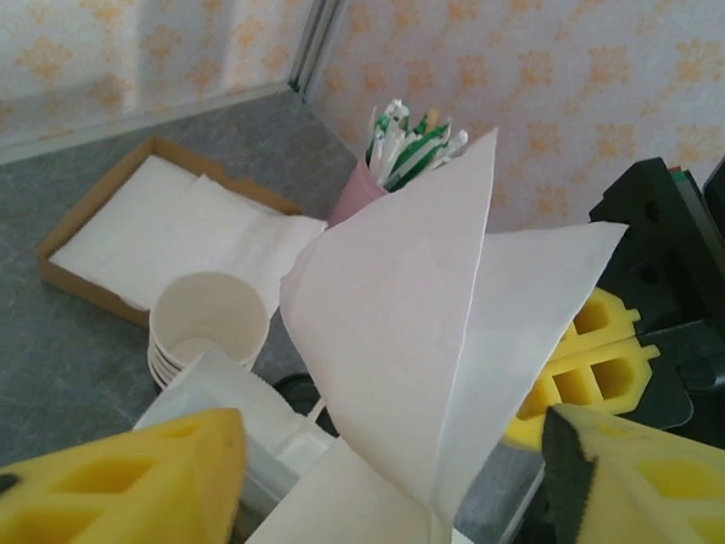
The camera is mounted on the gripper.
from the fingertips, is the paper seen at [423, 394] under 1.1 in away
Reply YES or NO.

YES

